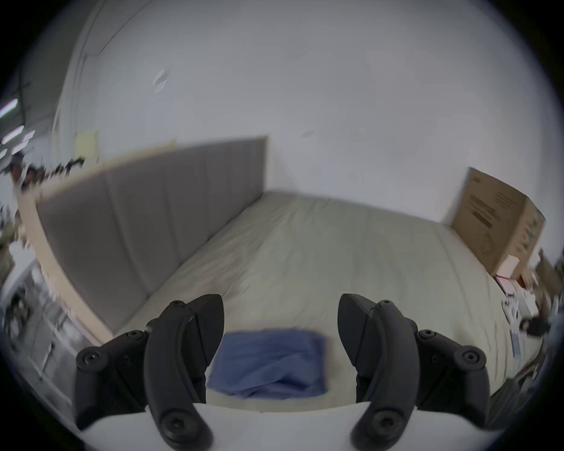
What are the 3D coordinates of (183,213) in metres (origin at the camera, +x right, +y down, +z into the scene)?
(-0.298, -0.037, 0.464)

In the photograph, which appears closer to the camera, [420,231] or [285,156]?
[420,231]

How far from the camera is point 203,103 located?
0.996m

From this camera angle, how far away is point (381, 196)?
1.015 m

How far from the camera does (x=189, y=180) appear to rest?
454 mm

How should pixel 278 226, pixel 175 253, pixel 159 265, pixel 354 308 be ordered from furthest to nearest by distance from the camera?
pixel 278 226 → pixel 175 253 → pixel 159 265 → pixel 354 308

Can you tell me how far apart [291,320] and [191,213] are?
16.94 inches

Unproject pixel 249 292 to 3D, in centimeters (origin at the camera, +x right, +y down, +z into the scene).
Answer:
(-8.7, 17.9, 43.1)

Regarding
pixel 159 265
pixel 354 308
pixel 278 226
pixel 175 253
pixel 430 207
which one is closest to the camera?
pixel 354 308

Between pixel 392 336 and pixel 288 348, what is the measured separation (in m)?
0.289

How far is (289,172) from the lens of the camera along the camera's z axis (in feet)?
3.651

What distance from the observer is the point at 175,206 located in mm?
423

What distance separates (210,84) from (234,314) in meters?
1.434

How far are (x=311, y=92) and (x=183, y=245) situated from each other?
1055 millimetres

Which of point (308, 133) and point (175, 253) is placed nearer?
point (175, 253)

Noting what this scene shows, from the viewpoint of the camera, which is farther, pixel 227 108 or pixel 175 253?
pixel 227 108

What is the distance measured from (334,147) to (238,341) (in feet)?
3.500

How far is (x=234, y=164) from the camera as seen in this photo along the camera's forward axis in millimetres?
683

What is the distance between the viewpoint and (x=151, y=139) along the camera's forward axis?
125.7 cm

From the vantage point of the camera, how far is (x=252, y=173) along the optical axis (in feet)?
2.877

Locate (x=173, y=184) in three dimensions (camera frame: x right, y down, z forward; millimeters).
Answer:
(-295, -112, 400)

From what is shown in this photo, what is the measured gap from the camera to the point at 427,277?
47.3 centimetres

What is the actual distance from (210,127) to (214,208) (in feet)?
2.839
